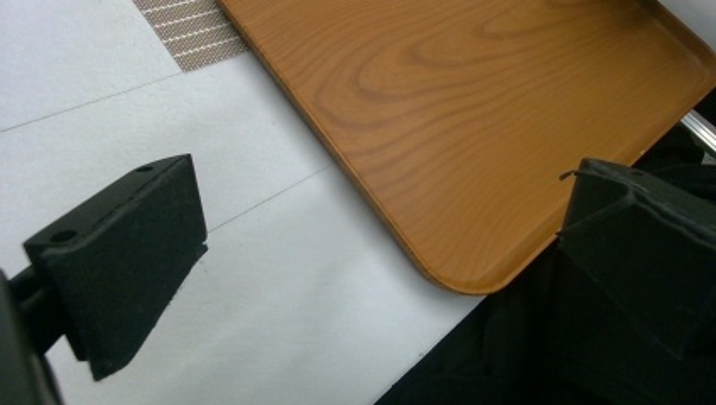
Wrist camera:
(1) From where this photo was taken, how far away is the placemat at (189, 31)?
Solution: 22.0 centimeters or so.
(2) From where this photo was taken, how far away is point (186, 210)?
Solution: 8.2 centimeters or so.
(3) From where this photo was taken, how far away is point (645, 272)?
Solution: 6.6 centimeters or so.
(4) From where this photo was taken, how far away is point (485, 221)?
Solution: 21.1 centimeters or so.
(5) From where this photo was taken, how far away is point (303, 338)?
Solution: 16.4 centimeters or so.
